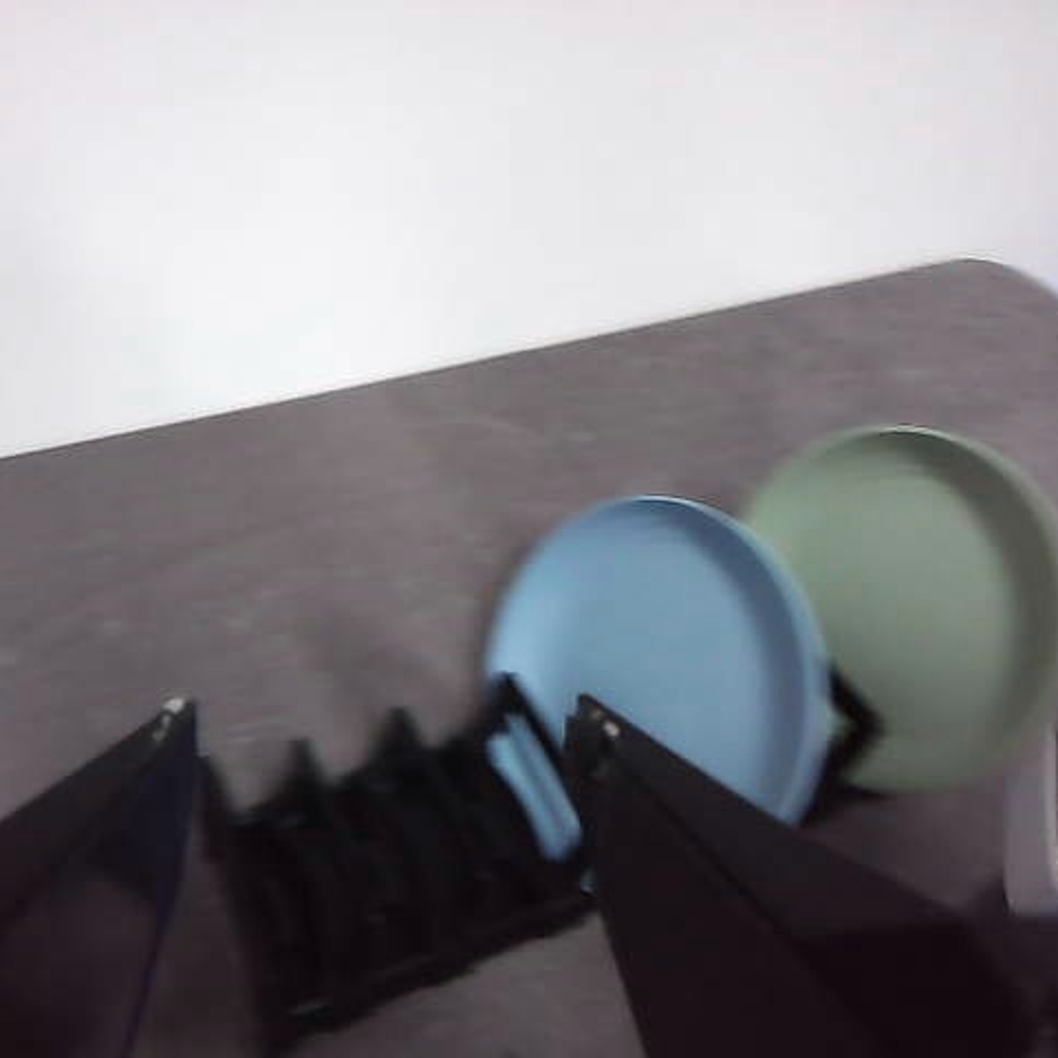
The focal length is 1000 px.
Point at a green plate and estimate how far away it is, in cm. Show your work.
Location: (924, 549)
Edge pixels: (866, 427), (998, 759)
Size in pixels = √((998 - 866)² + (759 - 427)²) = 357 px
True size ≈ 18.8 cm
Depth = focal length · true size / size in pixels = 1000 · 18.8 / 357 = 52.7 cm
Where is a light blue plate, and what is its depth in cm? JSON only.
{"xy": [649, 607], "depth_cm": 53.3}
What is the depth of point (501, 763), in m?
0.569
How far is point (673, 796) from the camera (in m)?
0.101
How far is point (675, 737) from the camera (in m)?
0.505
